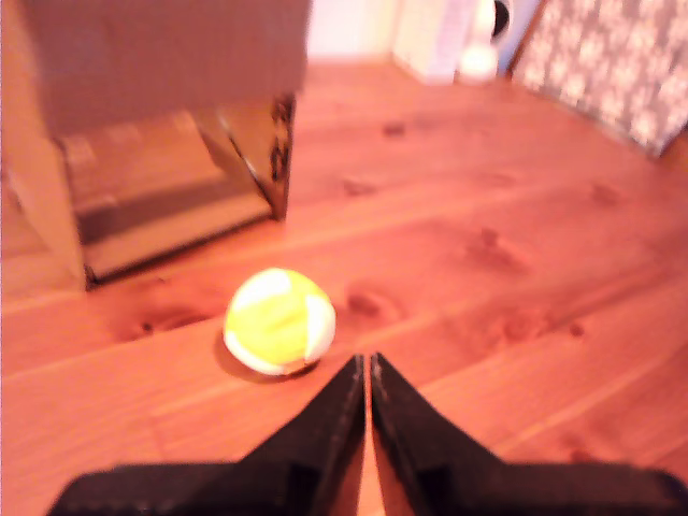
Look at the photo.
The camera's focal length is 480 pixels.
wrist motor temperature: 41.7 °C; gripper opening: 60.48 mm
Which is closer to where the photo was taken from, the spot at pixel (613, 388) or the spot at pixel (635, 278)?

spot at pixel (613, 388)

Seen from the camera, which is farther off, the spot at pixel (362, 377) or the spot at pixel (170, 167)?

spot at pixel (170, 167)

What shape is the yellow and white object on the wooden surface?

Round, like a ball

Can you tell how far the footbag at pixel (280, 320) is from the camera (centimetres)? Digits only.

25.4

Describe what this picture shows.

A dark two-fingered gripper points toward a yellow and white ball on a reddish wooden surface, with an open cardboard box behind it and a few blurry items in the background.

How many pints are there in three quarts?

There are six pints in three quarts.

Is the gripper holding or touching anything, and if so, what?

Nothing that can be seen

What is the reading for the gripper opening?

60.48 mm

How long would a straight line from the spot at pixel (304, 289) to the footbag at pixel (280, 320) be (centimetres)? Digits only.

2.4

